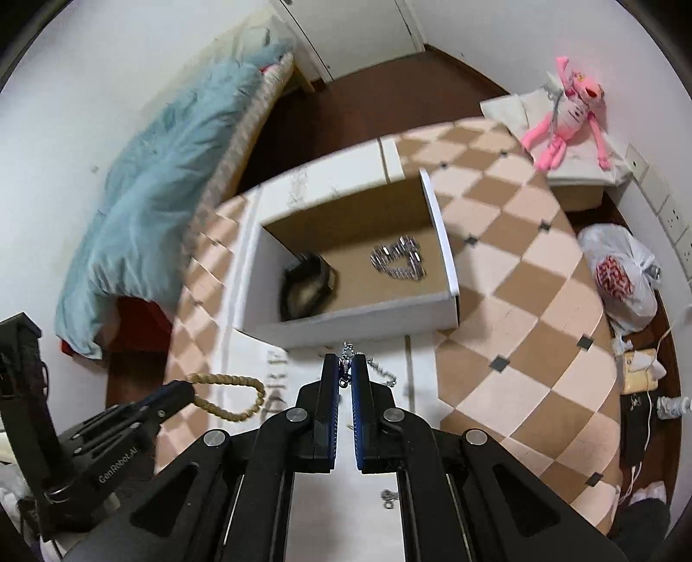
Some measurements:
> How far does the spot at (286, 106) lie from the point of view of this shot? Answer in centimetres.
182.1
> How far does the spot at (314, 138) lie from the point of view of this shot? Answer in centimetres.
132.9
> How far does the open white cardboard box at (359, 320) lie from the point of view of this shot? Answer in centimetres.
19.1
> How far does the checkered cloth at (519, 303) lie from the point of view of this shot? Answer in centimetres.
19.4
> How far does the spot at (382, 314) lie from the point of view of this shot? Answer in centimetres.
18.1
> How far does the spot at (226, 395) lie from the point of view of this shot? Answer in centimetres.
28.3
